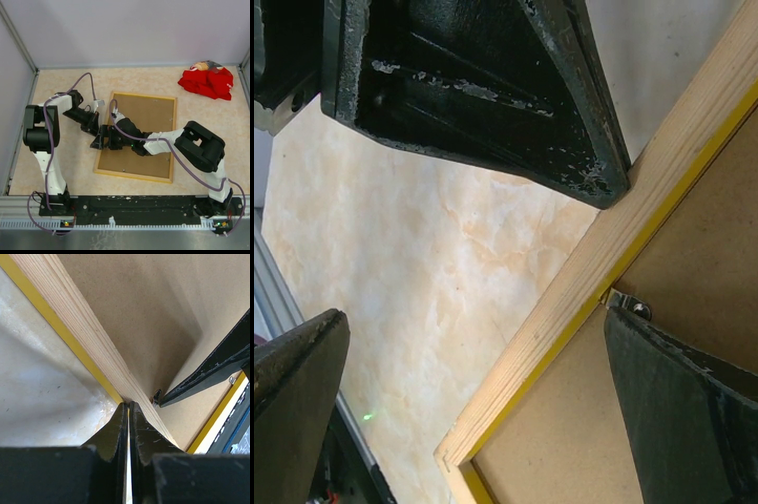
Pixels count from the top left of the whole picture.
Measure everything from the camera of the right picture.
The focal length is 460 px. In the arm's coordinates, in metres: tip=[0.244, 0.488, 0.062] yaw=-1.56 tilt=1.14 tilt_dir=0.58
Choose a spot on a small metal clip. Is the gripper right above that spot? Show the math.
Small metal clip: at (632, 307)
Spot straight below the gripper: (533, 311)
Offset right in the picture ≈ 0.036 m
Offset up in the picture ≈ 0.004 m
Picture right, in the arm's axes = (cos(yaw), sin(yaw)) = (cos(-1.56), sin(-1.56)) = (0.011, -1.000)
Picture up, in the arm's axes = (-sin(yaw), cos(yaw)) = (1.000, 0.011)
Move = offset right × picture right + offset up × picture up = 0.036 × (0.011, -1.000) + 0.004 × (1.000, 0.011) = (0.004, -0.036) m
New position = tip + move = (0.244, 0.488) + (0.004, -0.036) = (0.248, 0.452) m
Length of the move = √(0.004² + (-0.036)²) = 0.036 m
Lined up (within 0.02 m)? 0.036 ≥ 0.02, so no
